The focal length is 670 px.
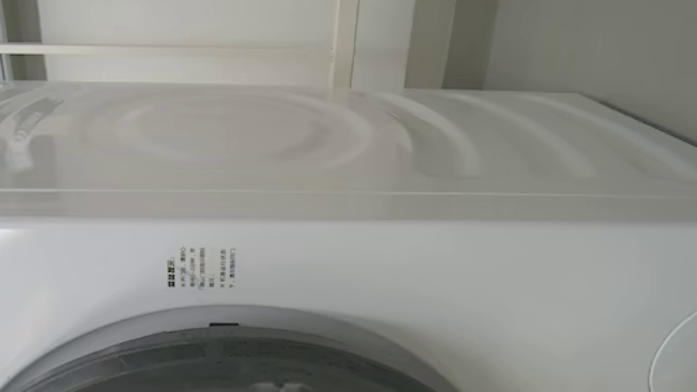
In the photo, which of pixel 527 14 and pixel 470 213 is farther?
pixel 527 14

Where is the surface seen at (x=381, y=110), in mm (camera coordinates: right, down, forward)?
(31, -82, 687)

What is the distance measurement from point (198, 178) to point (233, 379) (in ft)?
0.481

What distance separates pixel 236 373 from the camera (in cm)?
40.0

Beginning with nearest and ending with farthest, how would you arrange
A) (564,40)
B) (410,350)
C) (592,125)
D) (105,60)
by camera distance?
(410,350), (592,125), (564,40), (105,60)

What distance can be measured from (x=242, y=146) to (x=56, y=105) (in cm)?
21.5

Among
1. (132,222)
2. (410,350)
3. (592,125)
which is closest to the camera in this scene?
(132,222)

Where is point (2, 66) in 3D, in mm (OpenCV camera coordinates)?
(-589, -225, 1109)

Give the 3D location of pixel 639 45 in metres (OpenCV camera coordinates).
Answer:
(0.305, -0.155, 0.777)

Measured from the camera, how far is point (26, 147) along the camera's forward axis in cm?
50.7

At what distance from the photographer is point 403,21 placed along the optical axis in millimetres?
1223

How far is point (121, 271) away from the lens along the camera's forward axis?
0.408 meters

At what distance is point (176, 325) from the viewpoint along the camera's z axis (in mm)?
409

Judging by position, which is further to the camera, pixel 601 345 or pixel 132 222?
pixel 601 345

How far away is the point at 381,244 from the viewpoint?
43.4 cm

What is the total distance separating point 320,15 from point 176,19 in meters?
0.246

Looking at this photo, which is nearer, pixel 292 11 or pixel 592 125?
pixel 592 125

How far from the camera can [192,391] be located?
1.317ft

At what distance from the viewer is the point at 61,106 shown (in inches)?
24.42

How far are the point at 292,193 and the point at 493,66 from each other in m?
0.766

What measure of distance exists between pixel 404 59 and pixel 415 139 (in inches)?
26.75

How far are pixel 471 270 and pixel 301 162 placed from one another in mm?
153

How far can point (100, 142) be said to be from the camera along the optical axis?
0.533m
